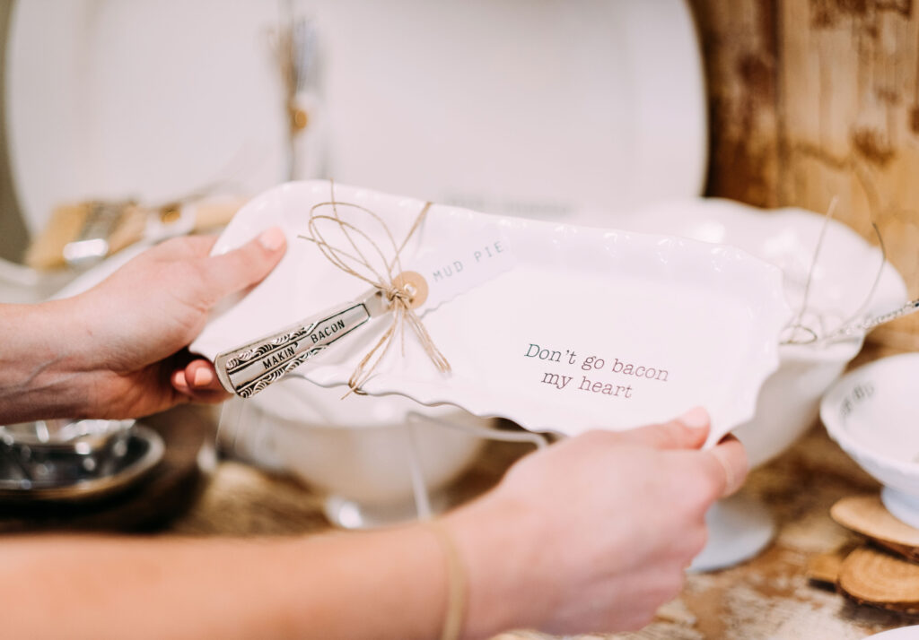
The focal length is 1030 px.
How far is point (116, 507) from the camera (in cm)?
68.2
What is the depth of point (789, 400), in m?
0.543
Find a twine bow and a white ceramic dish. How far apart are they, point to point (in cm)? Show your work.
Twine bow: at (375, 280), depth ≈ 53.0 cm
White ceramic dish: at (527, 309), depth ≈ 50.0 cm
Gap across the image ≈ 7.7 cm
Depth gap = 53.0 - 50.0 = 3.0 cm
Distance = √(gap across the image² + depth gap²) = √(7.7² + 3.0²) = 8.3 cm
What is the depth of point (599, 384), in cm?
46.4
